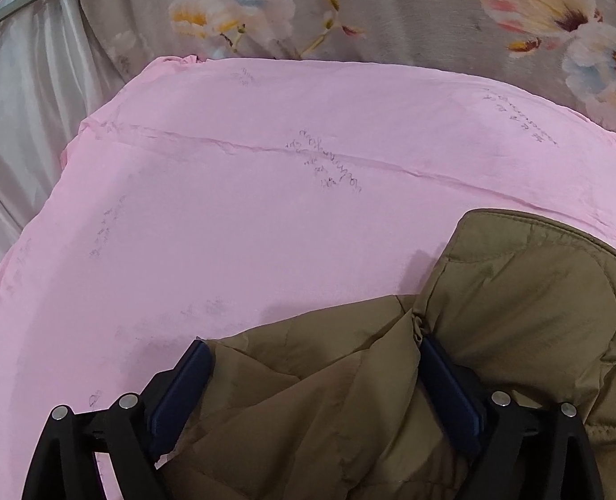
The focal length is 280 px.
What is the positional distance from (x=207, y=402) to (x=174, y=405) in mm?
30

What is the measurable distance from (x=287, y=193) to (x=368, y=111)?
0.135m

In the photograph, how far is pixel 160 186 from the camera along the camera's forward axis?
0.255 meters

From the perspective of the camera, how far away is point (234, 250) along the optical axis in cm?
18.5

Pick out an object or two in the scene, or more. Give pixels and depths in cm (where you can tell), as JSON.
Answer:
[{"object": "olive-brown quilted puffer jacket", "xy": [532, 308]}, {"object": "grey floral fabric", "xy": [398, 18]}, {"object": "pale satin curtain", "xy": [6, 117]}, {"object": "pink sheet", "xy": [244, 219], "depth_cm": 20.1}]

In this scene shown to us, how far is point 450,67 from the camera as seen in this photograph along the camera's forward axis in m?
0.300

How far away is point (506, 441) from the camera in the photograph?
4.4cm

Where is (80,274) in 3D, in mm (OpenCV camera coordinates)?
(-230, 19, 207)

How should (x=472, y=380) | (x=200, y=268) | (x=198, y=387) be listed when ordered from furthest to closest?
(x=200, y=268) > (x=198, y=387) > (x=472, y=380)

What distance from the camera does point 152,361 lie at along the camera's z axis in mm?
139

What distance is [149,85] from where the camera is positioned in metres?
0.376

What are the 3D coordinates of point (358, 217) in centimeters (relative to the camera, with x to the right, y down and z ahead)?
(3.4, -2.2, 18.2)

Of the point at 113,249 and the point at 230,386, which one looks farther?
the point at 113,249

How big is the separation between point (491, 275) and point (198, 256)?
0.597ft

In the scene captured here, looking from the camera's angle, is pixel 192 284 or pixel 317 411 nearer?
pixel 317 411

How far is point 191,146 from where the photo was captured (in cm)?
27.4

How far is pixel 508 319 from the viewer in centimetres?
8.9

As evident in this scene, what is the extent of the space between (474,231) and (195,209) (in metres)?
0.205
